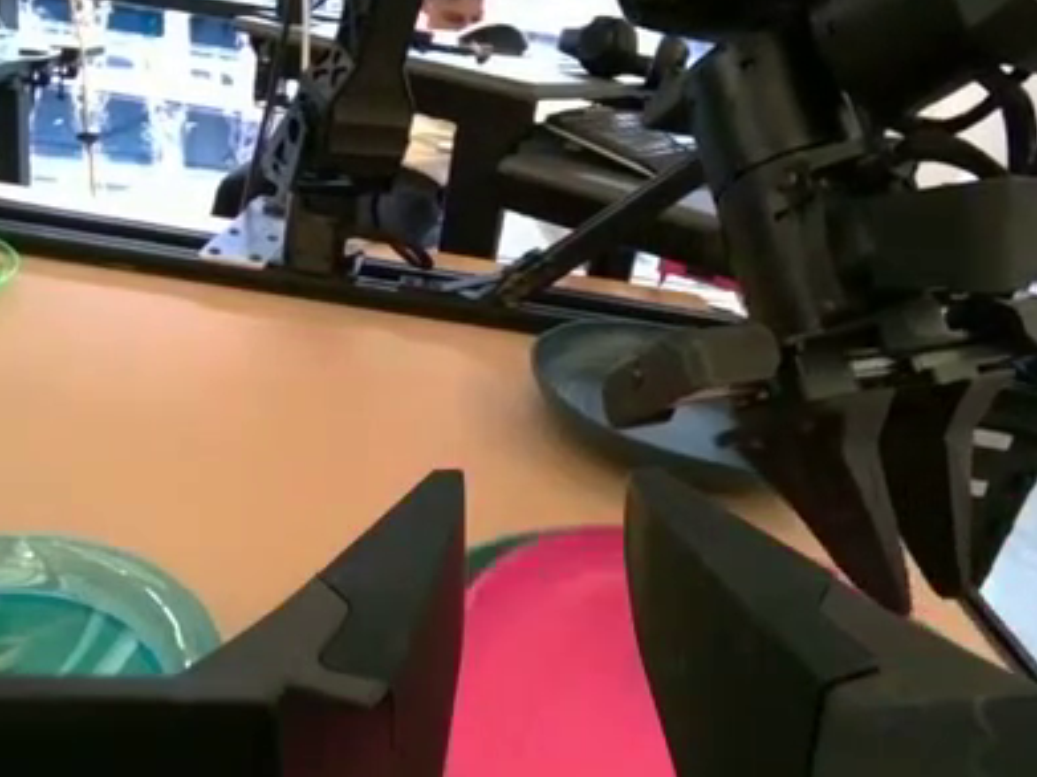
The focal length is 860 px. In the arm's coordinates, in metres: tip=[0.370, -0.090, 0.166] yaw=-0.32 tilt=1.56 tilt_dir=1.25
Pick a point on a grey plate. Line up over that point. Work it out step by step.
Grey plate: pixel (709, 468)
Where the gripper would land: below the image
Error right in the image: about 0.146 m
Error up in the image: about 0.302 m
Image right, in the arm's axes = (cos(yaw), sin(yaw)) = (cos(-0.32), sin(-0.32)) = (0.949, -0.315)
Image up, in the arm's axes = (-sin(yaw), cos(yaw)) = (0.315, 0.949)
Move = error right * image right + error up * image up = 0.146 * (0.949, -0.315) + 0.302 * (0.315, 0.949) = (0.234, 0.241) m
New position = tip + move = (0.370, -0.090) + (0.234, 0.241) = (0.604, 0.151) m
Distance to move = sqrt(0.234^2 + 0.241^2) = 0.336 m
Lined up before the move (within 0.02 m)? 0.336 >= 0.02, so no
